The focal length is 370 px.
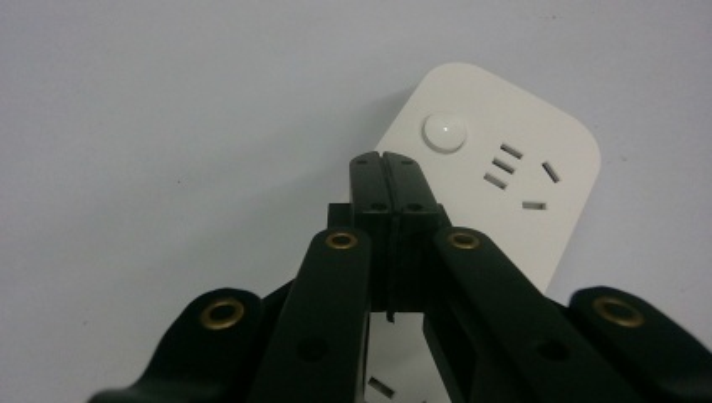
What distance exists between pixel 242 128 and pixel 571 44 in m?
0.162

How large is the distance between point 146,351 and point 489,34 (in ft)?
0.656

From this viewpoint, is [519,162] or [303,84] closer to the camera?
[519,162]

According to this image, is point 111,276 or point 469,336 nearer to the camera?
point 469,336

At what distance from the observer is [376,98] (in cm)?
16.3

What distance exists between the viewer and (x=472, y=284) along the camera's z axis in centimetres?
6.4

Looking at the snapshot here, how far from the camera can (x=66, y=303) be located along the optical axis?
5.18 inches

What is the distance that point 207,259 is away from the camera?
0.453ft

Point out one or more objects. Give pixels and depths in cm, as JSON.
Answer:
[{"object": "round button", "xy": [445, 131], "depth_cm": 12.4}]

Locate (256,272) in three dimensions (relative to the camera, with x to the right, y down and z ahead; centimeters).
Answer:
(-3.8, 2.7, 13.7)

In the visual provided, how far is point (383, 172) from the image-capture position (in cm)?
9.8

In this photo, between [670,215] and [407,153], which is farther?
[670,215]

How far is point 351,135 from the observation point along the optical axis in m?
0.157

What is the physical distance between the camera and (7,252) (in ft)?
0.449

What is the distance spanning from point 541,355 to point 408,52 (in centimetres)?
15.1

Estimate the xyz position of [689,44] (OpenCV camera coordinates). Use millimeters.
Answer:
(164, -77, 178)

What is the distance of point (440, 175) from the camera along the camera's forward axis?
0.395 ft

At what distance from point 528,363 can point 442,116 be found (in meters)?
0.092
